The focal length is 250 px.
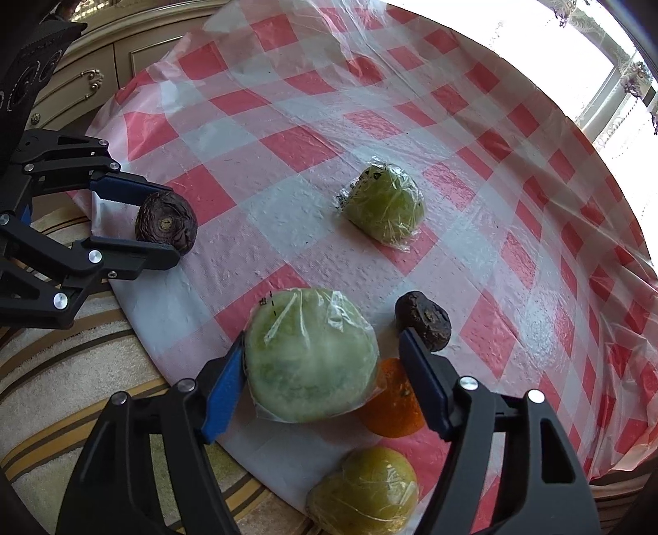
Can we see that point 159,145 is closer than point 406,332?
No

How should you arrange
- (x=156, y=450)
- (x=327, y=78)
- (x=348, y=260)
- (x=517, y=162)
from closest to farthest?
1. (x=156, y=450)
2. (x=348, y=260)
3. (x=327, y=78)
4. (x=517, y=162)

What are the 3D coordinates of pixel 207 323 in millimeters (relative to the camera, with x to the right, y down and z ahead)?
(-66, 29, 126)

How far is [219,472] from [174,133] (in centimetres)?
27.1

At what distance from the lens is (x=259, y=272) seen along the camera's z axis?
0.481 feet

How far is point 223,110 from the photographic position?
215mm

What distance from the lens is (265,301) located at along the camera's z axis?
0.11 m

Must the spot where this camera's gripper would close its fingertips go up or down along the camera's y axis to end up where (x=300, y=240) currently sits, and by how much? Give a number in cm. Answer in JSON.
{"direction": "up", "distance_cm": 5.6}

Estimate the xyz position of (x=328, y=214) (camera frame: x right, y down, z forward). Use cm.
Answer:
(0.0, -4.0, 17.8)

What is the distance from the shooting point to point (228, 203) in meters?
0.16

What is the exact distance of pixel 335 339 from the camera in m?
0.10

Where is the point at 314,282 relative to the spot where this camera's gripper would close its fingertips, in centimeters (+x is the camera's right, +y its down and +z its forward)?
(-0.9, -3.0, 2.3)

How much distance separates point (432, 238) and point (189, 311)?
7.18 inches

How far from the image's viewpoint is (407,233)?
16.9 centimetres

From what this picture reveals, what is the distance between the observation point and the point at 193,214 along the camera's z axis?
13.4 cm

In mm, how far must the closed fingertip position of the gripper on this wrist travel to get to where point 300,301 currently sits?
32

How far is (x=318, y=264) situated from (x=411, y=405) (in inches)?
3.88

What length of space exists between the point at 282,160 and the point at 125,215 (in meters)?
0.13

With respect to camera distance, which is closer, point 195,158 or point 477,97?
point 195,158

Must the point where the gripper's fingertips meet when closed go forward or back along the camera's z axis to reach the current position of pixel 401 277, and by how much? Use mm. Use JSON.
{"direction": "forward", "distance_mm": 39}

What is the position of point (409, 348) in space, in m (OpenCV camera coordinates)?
(0.034, 0.033, 0.099)

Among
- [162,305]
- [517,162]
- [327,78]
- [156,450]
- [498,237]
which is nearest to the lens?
[156,450]

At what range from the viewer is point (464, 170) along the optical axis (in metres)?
0.27

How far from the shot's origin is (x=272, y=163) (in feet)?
0.62

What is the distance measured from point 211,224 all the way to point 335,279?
0.09 metres

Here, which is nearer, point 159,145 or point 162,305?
point 162,305

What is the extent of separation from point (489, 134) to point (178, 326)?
49.5cm
